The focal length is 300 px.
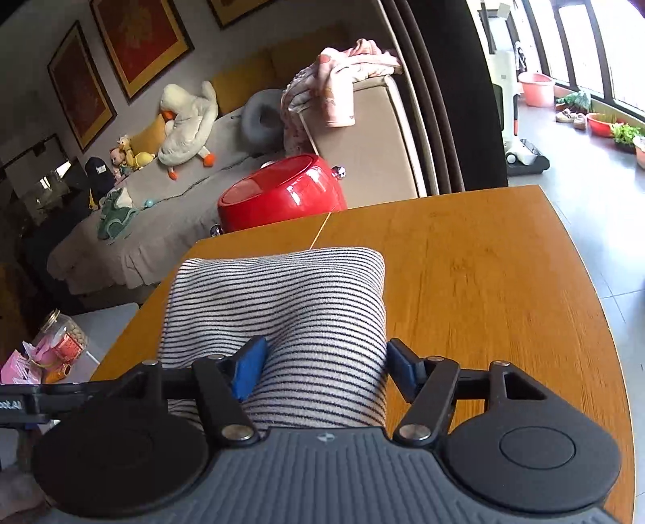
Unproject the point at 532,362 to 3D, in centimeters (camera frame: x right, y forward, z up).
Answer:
(12.1, 14.0, -5.2)

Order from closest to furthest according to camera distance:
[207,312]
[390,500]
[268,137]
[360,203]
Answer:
[390,500], [207,312], [360,203], [268,137]

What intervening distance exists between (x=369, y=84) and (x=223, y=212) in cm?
44.4

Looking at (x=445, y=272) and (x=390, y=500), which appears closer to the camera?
(x=390, y=500)

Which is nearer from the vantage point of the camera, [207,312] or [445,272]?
[207,312]

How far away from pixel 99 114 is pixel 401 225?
8.508ft

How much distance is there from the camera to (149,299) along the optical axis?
39.9cm

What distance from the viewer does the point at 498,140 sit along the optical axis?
101.7 centimetres

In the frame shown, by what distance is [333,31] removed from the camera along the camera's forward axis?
3.534ft

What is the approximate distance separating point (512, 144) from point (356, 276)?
63.37 inches

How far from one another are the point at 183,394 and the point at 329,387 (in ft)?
0.170

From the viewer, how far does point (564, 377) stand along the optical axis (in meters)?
0.123

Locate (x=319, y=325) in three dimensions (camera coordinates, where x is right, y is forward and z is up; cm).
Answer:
(-0.3, 12.5, -2.1)

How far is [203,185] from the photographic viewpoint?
4.218ft

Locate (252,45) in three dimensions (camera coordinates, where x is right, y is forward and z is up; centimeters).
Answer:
(-38.3, 119.3, 118.9)

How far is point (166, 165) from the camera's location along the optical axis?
1552 millimetres

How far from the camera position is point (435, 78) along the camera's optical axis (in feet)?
2.319

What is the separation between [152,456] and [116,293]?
6.141 ft

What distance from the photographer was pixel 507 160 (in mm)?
1247

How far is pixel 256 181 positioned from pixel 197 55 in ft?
4.582

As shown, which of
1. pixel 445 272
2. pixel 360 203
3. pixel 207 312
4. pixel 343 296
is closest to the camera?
pixel 343 296

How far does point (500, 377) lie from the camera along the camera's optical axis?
0.074 metres

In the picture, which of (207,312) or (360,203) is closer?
(207,312)
